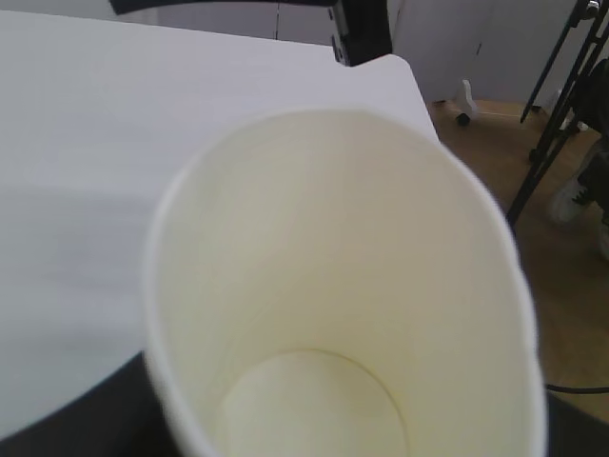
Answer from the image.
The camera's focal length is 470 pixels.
Query: I'm checking: the spot at (527,82) further than 400cm from the camera?
Result: Nope.
Query: Can you measure the spot at (560,216) to the spot at (506,392), in cm? Answer in a sentence.
Result: From the spot at (560,216) to the spot at (506,392) it is 159.2cm.
Query: Relative to the camera, is the spot at (506,392) nearer than the spot at (77,89)?
Result: Yep.
Query: Estimate the camera's range to the spot at (9,78). (Unit: cm) Answer in a sentence.
Result: The camera's distance to the spot at (9,78) comes out to 38.7cm.
Query: In this photo, does the spot at (461,32) lie less than 71cm from the point the shot was taken from?
Result: Nope.
Query: which is deeper the spot at (95,418) or the spot at (560,216)
Answer in a sentence.
Result: Looking at the spot at (95,418) and the spot at (560,216), the one further back is the spot at (560,216).
